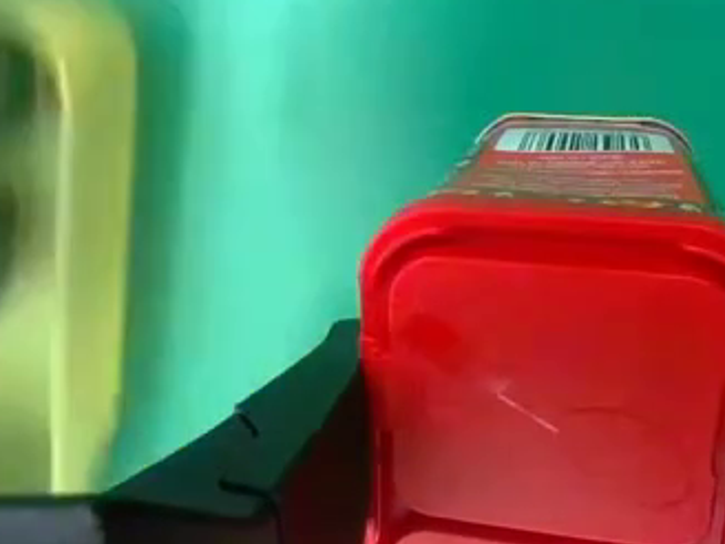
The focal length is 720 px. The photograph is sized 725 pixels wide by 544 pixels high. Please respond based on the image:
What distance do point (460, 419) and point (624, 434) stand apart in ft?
0.06

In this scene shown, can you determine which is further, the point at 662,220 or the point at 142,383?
the point at 142,383

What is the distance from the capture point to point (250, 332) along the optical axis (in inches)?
11.23

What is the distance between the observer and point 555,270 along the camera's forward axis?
71 mm

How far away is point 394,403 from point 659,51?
0.638ft

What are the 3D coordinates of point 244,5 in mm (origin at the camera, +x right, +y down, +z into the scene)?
(-37, -84, 229)

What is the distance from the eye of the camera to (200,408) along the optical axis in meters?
0.30

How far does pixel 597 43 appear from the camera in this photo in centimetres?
22.6

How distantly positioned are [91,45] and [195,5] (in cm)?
3.3

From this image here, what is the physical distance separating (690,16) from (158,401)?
0.25 metres

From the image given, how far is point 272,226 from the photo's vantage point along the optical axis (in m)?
0.26

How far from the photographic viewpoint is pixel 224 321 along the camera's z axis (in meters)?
0.28

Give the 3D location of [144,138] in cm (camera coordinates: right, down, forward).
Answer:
(-7.2, -4.5, 25.1)

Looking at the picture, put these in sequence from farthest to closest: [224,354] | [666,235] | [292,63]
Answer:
[224,354], [292,63], [666,235]

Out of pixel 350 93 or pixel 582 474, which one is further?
pixel 350 93

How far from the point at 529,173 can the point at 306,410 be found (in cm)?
4.0

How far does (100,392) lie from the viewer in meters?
0.28

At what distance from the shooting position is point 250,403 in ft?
0.26

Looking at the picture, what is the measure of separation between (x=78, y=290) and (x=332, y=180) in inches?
3.53

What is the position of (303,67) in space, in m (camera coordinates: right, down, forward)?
(-0.019, -0.067, 0.237)

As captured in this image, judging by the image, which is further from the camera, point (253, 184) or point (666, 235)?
point (253, 184)

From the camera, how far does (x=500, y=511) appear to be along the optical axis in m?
0.08

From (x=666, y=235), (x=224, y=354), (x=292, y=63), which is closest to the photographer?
(x=666, y=235)
